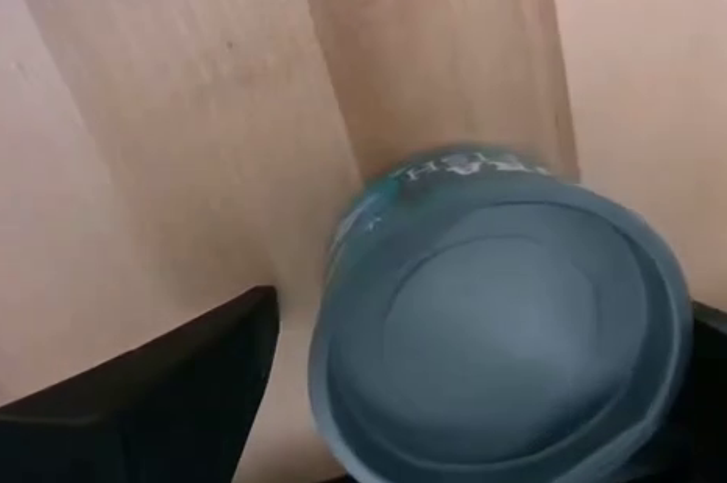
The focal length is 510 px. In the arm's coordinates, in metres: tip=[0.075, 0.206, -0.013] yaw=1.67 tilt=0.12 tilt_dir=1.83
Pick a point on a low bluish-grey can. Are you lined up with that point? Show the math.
Low bluish-grey can: pixel (498, 346)
Where the gripper would land: (465, 304)
Gap right in the picture ≈ 0.000 m
Gap up in the picture ≈ 0.006 m (as if seen from straight overhead; perspective puts the point's pixel below the landing spot)
Picture right, in the arm's axes = (cos(yaw), sin(yaw)) = (cos(1.67), sin(1.67)) = (-0.099, 0.995)
Picture up, in the arm's axes = (-sin(yaw), cos(yaw)) = (-0.995, -0.099)
Move = gap right × picture right + gap up × picture up = 0.000 × (-0.099, 0.995) + 0.006 × (-0.995, -0.099) = (-0.006, -0.001) m
Target = tip + move = (0.075, 0.206) + (-0.006, -0.001) = (0.069, 0.205) m
Length of the move = √((-0.006)² + (-0.001)²) = 0.006 m
Lined up (within 0.02 m)? 0.006 < 0.02, so yes
